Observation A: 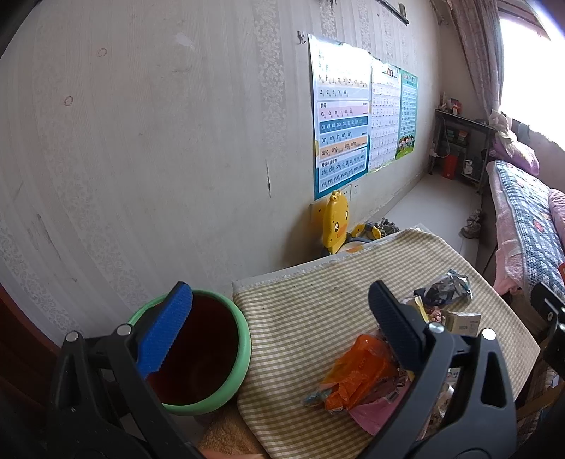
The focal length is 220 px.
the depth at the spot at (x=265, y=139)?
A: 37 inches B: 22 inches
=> B: 22 inches
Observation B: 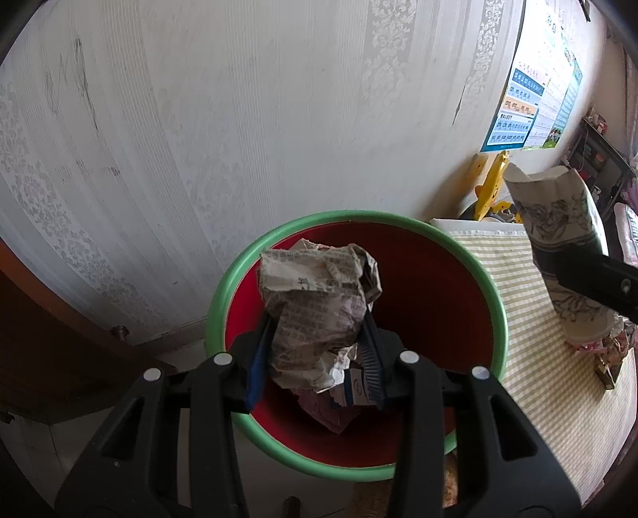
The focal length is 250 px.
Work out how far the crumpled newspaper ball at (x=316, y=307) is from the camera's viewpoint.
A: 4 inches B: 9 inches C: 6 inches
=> A: 4 inches
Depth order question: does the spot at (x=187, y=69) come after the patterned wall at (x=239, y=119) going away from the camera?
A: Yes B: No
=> B: No
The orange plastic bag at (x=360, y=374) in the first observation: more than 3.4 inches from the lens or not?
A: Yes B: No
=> A: Yes
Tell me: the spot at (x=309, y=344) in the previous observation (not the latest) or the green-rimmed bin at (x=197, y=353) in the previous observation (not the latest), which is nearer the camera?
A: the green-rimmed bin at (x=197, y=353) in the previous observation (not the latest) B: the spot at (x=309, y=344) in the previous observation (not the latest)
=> B: the spot at (x=309, y=344) in the previous observation (not the latest)
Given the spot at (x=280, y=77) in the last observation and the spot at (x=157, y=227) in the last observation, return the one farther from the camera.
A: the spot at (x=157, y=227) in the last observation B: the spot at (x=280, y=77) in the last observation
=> A: the spot at (x=157, y=227) in the last observation
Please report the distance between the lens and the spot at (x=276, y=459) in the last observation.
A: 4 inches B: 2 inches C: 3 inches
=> A: 4 inches
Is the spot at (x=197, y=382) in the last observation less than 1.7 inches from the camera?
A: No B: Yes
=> A: No
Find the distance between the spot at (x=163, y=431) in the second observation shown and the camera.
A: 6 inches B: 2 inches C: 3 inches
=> B: 2 inches
